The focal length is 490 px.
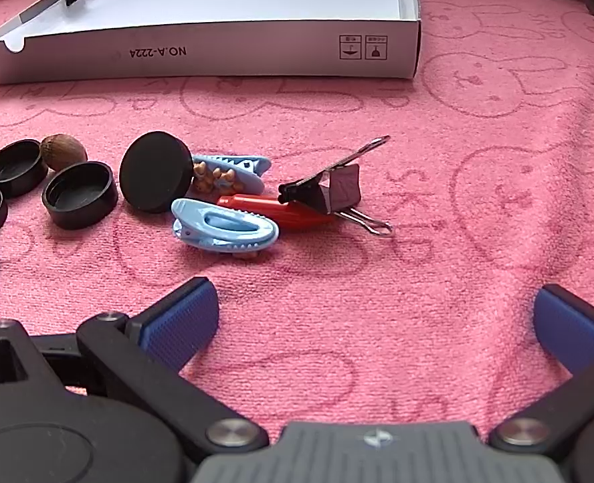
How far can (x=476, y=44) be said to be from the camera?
301mm

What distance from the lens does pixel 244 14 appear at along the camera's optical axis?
14.08 inches

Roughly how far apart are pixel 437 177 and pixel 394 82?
87 millimetres

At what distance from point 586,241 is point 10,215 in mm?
248

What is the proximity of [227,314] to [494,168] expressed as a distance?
5.15 inches

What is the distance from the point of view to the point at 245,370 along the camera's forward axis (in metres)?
0.149

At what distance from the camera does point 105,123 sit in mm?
254

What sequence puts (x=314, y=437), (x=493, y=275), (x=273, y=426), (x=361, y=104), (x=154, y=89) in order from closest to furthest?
(x=314, y=437) < (x=273, y=426) < (x=493, y=275) < (x=361, y=104) < (x=154, y=89)

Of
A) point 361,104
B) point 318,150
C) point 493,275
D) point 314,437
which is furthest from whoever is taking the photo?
point 361,104

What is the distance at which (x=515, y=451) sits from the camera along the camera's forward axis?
5.4 cm

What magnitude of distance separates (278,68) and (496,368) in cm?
20.2

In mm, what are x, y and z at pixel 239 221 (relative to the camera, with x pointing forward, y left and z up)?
(178, 20, 7)

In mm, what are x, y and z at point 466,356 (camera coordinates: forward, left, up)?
(144, -50, -36)

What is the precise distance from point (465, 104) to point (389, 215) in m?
0.099

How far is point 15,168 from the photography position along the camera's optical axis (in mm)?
224

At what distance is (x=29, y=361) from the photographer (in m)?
0.075

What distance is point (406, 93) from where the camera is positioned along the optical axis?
0.256 metres

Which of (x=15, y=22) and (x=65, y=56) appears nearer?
(x=65, y=56)

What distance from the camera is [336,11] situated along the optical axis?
0.352 metres

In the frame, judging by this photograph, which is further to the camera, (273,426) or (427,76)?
(427,76)

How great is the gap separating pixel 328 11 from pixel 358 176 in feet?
0.711

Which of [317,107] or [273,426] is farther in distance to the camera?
[317,107]

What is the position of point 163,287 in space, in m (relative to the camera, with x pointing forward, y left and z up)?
(0.174, 0.048, -0.017)
